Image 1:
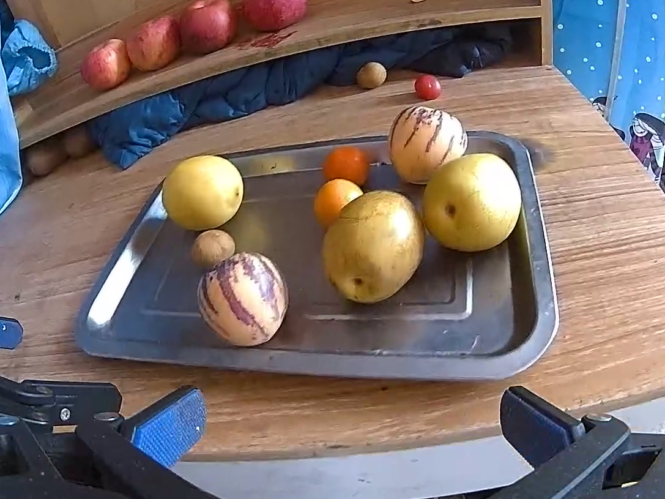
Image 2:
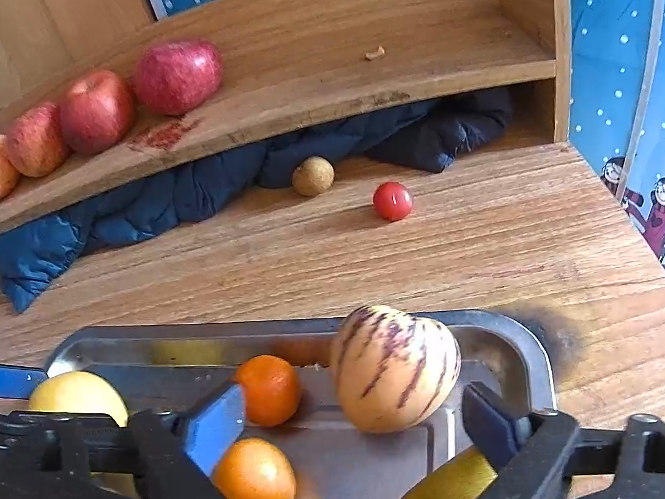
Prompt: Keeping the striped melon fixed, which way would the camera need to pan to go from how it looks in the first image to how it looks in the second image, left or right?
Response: left

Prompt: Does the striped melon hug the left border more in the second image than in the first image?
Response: no

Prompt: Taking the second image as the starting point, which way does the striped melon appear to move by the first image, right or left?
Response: left

